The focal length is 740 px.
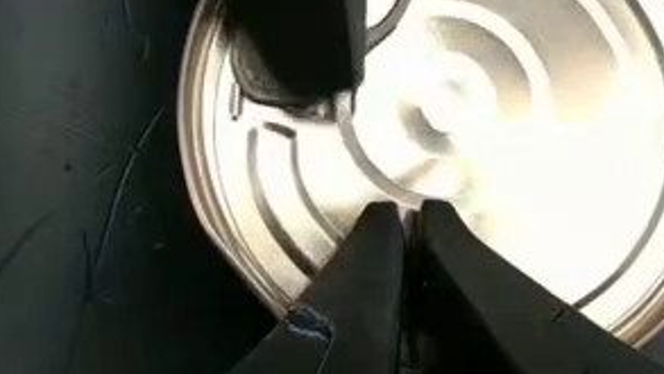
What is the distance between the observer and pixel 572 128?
4.81 inches

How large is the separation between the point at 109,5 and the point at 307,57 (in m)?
0.057

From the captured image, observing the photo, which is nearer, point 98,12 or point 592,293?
point 592,293

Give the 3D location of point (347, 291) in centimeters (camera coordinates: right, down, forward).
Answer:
(0.2, 1.1, 8.0)

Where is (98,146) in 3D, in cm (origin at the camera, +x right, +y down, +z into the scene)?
(-4.0, -0.7, 12.9)

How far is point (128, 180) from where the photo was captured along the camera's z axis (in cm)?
12.8

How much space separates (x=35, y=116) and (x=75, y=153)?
10mm

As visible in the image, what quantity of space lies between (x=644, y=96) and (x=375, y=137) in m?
0.045

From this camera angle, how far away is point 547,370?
0.064m

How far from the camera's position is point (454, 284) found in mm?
82

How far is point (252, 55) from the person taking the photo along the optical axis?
123 mm

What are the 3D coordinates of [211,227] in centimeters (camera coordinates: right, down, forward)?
(-1.7, 0.6, 10.9)

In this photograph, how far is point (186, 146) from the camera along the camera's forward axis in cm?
11.4

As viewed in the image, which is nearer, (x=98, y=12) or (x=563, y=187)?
(x=563, y=187)

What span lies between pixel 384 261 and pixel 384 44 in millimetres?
54

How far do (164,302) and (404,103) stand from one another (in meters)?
0.051

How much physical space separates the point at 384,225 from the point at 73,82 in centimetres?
6.9

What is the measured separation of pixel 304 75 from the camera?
0.112 meters

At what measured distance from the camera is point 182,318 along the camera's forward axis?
4.64 inches

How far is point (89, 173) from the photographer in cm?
12.7

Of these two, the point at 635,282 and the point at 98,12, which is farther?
the point at 98,12
